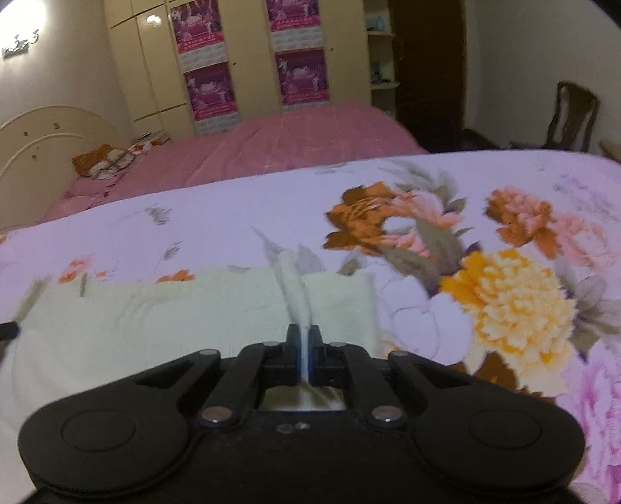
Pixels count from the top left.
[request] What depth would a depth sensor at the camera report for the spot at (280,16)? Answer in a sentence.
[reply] The image puts the spot at (280,16) at a depth of 1569 millimetres.
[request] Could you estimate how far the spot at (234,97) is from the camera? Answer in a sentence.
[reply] The spot at (234,97) is at a depth of 2007 millimetres.
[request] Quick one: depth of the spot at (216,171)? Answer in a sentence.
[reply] The scene depth at the spot at (216,171) is 1064 millimetres.
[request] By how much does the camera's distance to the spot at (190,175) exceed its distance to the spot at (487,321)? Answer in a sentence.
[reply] The offset in depth of the spot at (190,175) relative to the spot at (487,321) is 994 millimetres.
